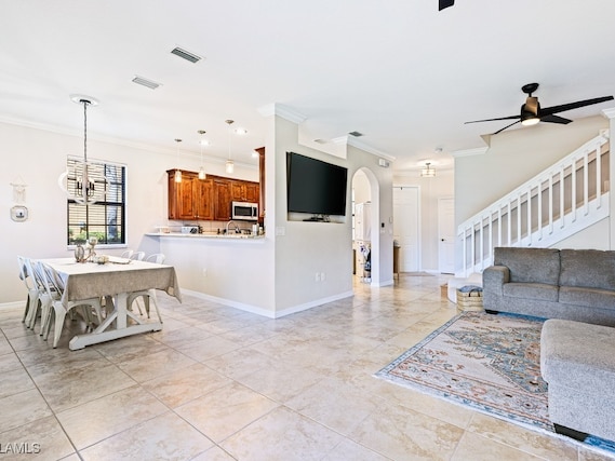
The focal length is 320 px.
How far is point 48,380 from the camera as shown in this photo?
8.06 feet

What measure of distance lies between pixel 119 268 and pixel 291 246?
2.02 m

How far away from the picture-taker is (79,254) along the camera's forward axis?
395 centimetres

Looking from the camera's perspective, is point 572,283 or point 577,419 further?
point 572,283

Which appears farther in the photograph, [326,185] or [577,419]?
[326,185]

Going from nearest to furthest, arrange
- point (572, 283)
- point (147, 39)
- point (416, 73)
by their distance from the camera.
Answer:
1. point (147, 39)
2. point (416, 73)
3. point (572, 283)

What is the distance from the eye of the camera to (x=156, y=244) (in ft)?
20.7

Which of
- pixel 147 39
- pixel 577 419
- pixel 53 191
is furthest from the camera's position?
pixel 53 191

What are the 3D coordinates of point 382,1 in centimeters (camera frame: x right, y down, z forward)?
(52, -159, 223)

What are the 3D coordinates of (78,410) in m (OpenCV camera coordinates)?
(-1.44, 1.14, 2.05)

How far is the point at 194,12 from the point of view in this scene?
2354 mm

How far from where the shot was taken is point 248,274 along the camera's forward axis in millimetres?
4522

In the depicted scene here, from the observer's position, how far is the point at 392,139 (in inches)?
219

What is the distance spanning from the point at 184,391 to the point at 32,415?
867 millimetres

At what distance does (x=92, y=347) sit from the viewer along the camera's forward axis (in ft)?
10.3

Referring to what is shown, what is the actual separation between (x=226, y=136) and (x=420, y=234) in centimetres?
557

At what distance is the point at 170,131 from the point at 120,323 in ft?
10.4

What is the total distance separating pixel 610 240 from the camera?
423cm

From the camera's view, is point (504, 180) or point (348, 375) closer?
point (348, 375)

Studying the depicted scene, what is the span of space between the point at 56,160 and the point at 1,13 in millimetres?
3262

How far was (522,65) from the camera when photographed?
3061mm

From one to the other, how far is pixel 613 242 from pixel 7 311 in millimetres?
8238

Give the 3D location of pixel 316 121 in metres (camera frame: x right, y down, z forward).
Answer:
(0.13, -1.58, 4.66)
